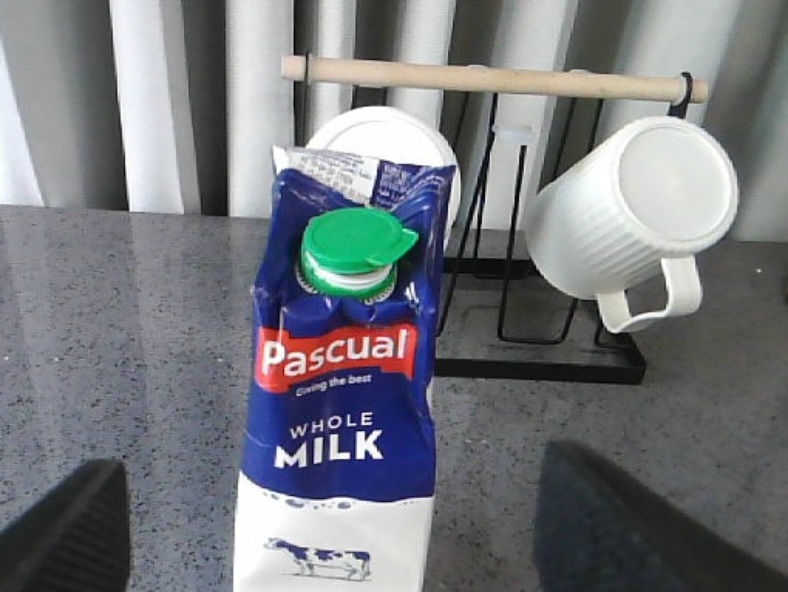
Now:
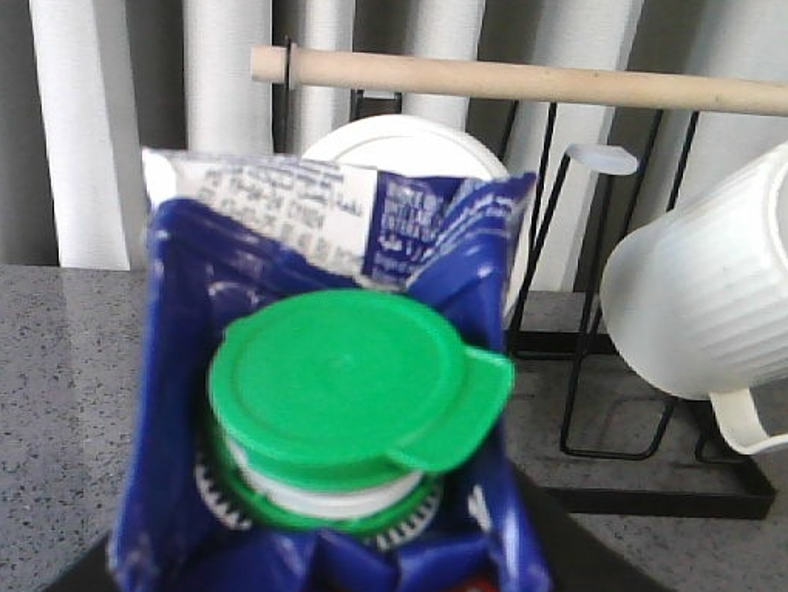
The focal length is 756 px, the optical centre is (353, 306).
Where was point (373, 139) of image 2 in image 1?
[364, 122]
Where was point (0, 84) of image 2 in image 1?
[86, 71]
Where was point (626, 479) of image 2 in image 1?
[544, 358]
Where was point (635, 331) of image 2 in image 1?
[546, 253]
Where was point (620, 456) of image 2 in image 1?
[540, 342]
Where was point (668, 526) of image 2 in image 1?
[569, 387]
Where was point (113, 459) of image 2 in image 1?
[186, 342]
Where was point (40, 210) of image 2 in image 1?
[113, 169]
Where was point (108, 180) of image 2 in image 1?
[169, 145]
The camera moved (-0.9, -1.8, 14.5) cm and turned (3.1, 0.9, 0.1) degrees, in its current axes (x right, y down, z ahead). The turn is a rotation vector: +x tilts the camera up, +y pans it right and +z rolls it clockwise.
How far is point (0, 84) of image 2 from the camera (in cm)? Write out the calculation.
Same point in image 1: (86, 71)
Lens distortion: small
Corrected for the turn = (86, 71) rotated by (-3.1, -0.9, -0.1) degrees = (76, 114)
Parallax in x = 76 - 0 = 76 px
Pixels from centre = 76 - 353 = -277 px
Depth = (focal length × move right - pixels from centre × move ahead) / parallax = (756 × (-0.9) - (-277) × 14.5) / 76 = (-680.4 - (-4016.5)) / 76 = 3336.1 / 76 = 43.9 cm
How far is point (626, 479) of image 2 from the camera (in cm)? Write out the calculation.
Same point in image 1: (544, 358)
Lens distortion: small
Corrected for the turn = (544, 358) rotated by (-3.1, -0.9, -0.1) degrees = (532, 399)
Parallax in x = 532 - 626 = -94 px
Pixels from centre = 532 - 353 = 179 px
Depth = (focal length × move right - pixels from centre × move ahead) / parallax = (756 × (-0.9) - 179 × 14.5) / (-94) = (-680.4 - 2595.5) / (-94) = -3275.9 / (-94) = 34.9 cm
